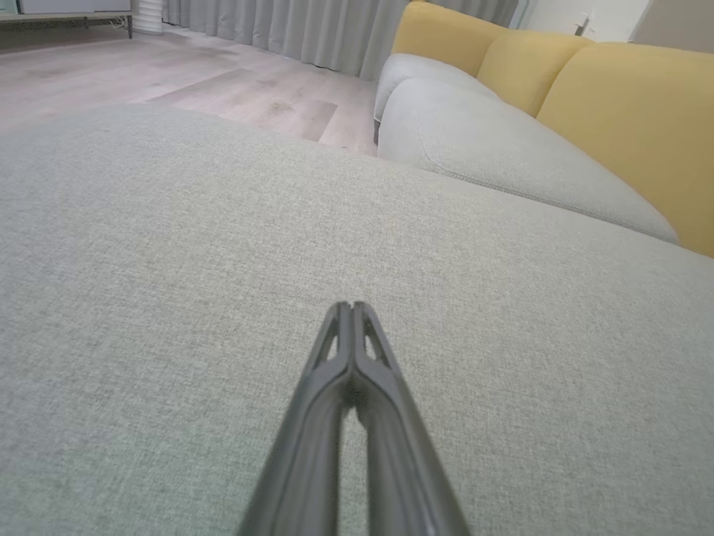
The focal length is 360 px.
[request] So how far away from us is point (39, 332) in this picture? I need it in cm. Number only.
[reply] 15.3
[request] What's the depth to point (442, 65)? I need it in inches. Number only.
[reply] 87.6
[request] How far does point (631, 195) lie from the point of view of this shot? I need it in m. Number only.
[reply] 0.764
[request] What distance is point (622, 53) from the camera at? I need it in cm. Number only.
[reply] 115.6
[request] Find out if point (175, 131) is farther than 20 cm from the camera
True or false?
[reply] True
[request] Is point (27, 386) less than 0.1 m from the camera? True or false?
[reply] False
